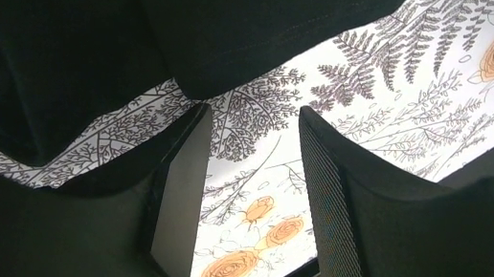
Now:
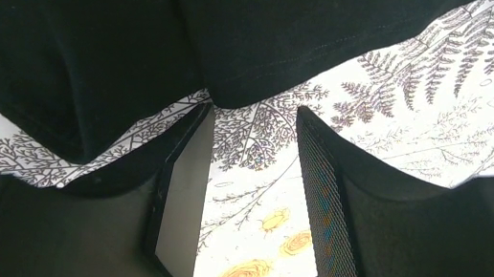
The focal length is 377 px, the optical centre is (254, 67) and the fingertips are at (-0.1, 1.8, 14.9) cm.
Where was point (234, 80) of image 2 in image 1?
[203, 68]
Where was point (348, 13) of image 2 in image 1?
out of view
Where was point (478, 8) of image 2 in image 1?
out of view
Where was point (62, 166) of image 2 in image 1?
[24, 169]
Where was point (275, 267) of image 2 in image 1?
[262, 257]
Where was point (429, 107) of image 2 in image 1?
[409, 86]
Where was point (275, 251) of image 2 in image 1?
[261, 241]
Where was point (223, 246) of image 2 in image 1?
[207, 240]
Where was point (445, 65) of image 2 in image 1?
[424, 43]
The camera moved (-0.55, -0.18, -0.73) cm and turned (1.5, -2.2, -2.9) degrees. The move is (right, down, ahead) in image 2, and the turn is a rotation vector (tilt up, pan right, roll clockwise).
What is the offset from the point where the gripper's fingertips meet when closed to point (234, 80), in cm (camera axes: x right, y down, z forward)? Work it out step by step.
In image 1: (203, 68)
Lens distortion: small
Corrected for the turn = (203, 68) rotated by (-1.5, 2.2, 2.9) degrees = (217, 76)
Disparity in x = 217 - 234 = -17 px
Pixels from centre = 217 - 254 = -37 px
Depth = (focal length * move right - pixels from centre * move ahead) / disparity = (377 * (-0.55) - (-37) * (-0.73)) / (-17) = (-207.35 - 27.01) / (-17) = -234.36 / (-17) = 13.8 cm
Right of the camera = (x - centre x) * depth / focal length = (234 - 254) * 13.8 / 377 = -0.7 cm
Down from the camera = (y - centre y) * depth / focal length = (80 - 67) * 13.8 / 377 = 0.5 cm
From the fingertips = (right, down, depth) - fingertips = (-0.7, 0.5, 13.8) - (-0.1, 1.8, 14.9) = (-0.6, -1.3, -1.1) cm
Between the fingers? maybe
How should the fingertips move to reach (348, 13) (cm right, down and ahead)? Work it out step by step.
In image 1: out of view, so can't triangulate
Depth by eye ~ 13.1 cm
Right of the camera = (x - centre x) * depth / focal length = (348 - 254) * 13.1 / 377 = 3.3 cm
Down from the camera = (y - centre y) * depth / focal length = (13 - 67) * 13.1 / 377 = -1.9 cm
From the fingertips = (right, down, depth) - fingertips = (3.3, -1.9, 13.1) - (-0.1, 1.8, 14.9) = (3.4, -3.7, -1.8) cm
Between the fingers? no
